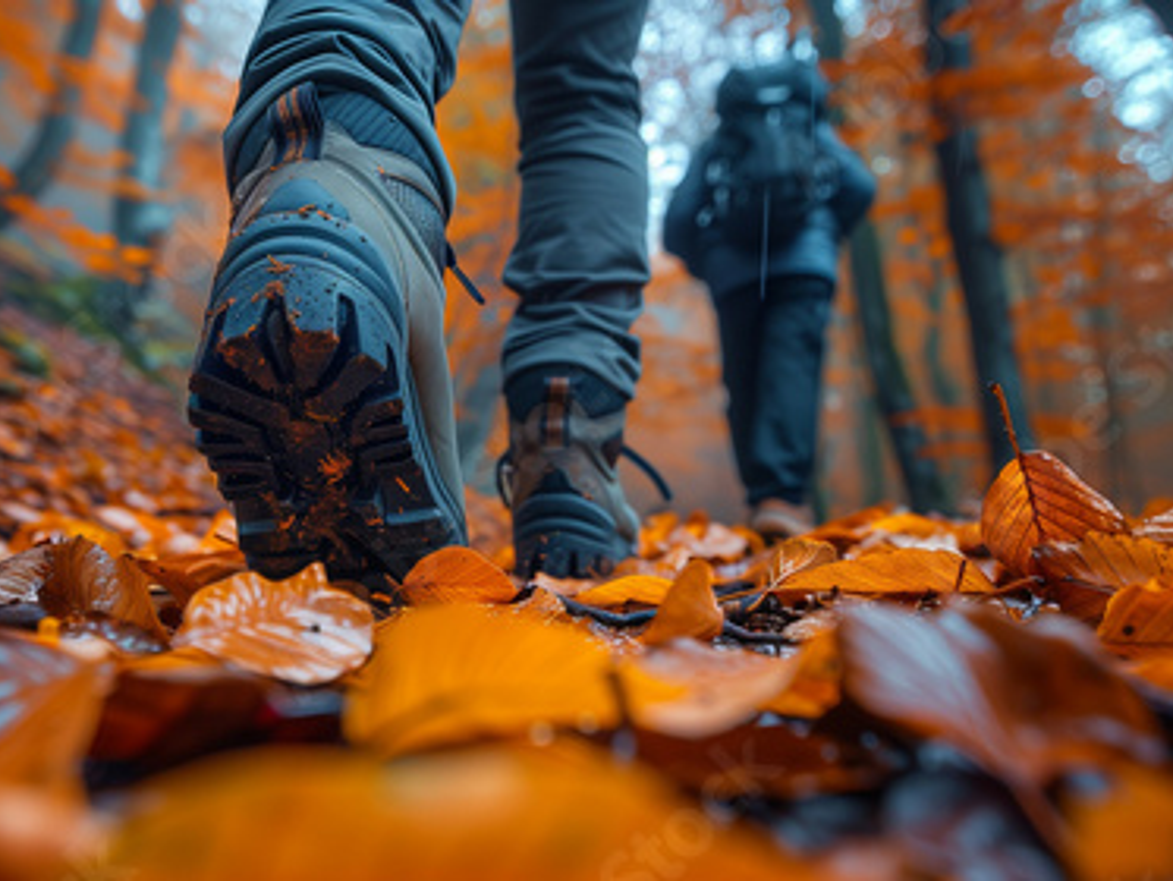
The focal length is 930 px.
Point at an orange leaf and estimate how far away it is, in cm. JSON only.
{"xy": [998, 693], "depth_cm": 21.4}
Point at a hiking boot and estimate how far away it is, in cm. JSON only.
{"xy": [328, 357], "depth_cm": 45.3}
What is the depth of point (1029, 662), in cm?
22.1
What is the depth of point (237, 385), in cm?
46.8
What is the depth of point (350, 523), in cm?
50.7
